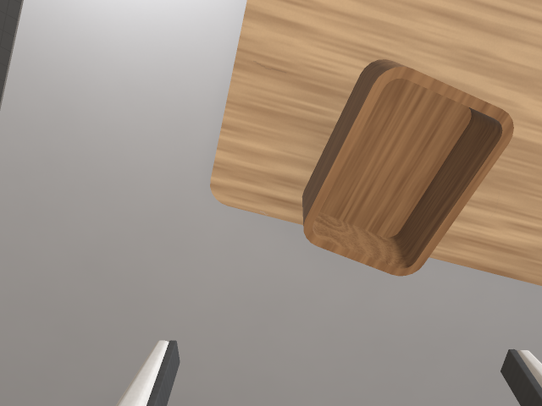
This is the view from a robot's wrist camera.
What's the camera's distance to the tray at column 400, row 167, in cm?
Around 20.6 cm.
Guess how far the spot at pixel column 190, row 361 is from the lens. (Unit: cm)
Around 28.4 cm.
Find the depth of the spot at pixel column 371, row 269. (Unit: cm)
Around 24.1 cm.
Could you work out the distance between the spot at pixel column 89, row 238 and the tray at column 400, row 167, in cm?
Around 19.2 cm.
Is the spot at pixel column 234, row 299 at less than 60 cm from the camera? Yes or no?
Yes.
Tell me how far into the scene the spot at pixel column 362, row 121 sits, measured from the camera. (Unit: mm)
Around 165 mm.
